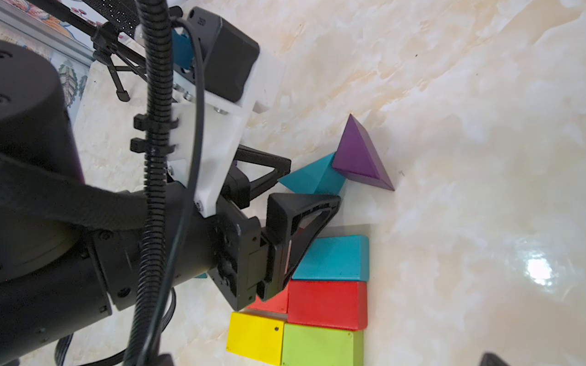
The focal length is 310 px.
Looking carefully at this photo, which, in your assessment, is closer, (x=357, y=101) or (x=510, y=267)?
(x=510, y=267)

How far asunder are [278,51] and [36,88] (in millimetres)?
288

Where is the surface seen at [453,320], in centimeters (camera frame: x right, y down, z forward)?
(9.9, 7.9, 17.6)

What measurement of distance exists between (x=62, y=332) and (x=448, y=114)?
24.9 cm

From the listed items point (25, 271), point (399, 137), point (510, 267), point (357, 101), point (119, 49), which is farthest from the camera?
point (119, 49)

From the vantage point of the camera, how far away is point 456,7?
23.5 centimetres

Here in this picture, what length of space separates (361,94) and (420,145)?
0.245 ft

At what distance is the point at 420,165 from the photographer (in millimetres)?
217

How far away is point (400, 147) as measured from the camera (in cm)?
23.1

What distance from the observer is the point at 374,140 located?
247mm

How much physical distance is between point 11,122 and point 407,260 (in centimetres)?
20.1

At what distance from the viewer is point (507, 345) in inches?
6.15

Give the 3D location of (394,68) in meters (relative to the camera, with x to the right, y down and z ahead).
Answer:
(0.086, -0.089, 0.255)

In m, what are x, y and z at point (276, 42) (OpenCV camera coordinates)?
(-0.017, -0.149, 0.365)

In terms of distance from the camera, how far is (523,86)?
18.9cm

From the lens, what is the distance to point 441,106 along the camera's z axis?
8.64 inches

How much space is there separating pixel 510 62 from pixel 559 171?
0.078 m

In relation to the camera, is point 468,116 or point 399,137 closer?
point 468,116

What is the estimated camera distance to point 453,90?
21.7cm

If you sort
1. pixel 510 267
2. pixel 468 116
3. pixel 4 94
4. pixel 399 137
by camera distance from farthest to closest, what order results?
pixel 399 137 > pixel 468 116 > pixel 510 267 > pixel 4 94

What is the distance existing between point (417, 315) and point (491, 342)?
4.4cm

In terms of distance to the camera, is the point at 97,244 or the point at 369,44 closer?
the point at 97,244

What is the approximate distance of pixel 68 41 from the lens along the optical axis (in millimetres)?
778
